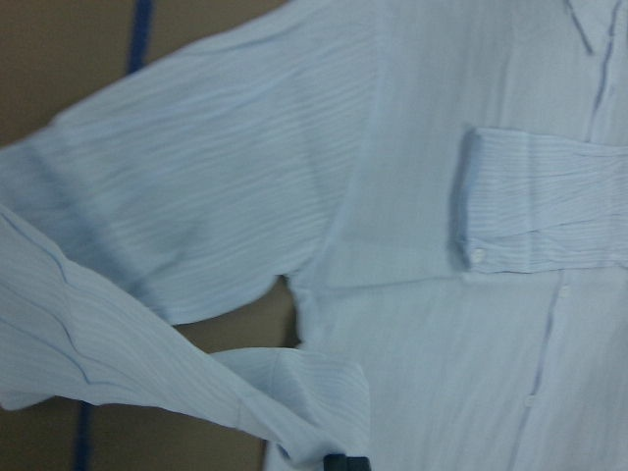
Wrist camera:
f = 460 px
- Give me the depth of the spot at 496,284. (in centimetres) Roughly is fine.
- about 40 cm
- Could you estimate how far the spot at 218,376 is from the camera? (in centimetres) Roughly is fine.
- about 20 cm
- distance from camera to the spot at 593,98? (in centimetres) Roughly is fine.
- about 42 cm
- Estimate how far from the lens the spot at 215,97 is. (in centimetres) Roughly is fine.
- about 29 cm
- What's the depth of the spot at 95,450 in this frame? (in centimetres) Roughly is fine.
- about 29 cm
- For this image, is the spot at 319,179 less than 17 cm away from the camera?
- nope
